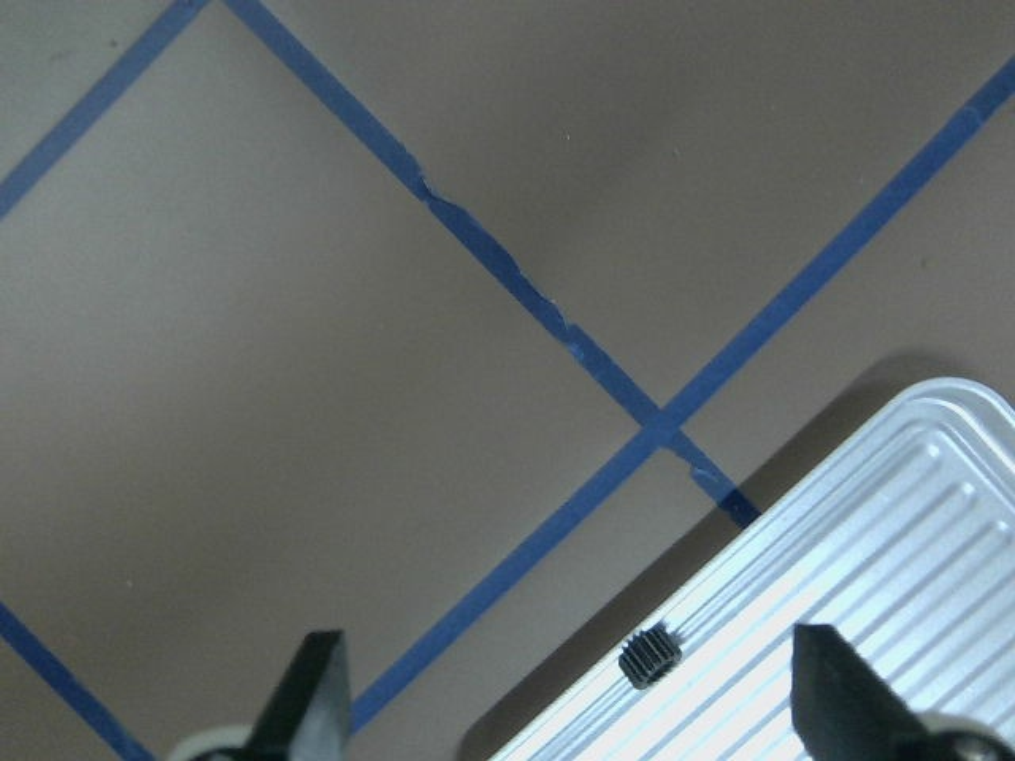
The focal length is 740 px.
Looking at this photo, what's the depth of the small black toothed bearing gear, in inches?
10.4
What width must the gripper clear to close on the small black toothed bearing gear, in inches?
0.8
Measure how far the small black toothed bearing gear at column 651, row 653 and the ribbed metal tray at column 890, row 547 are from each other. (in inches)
3.9
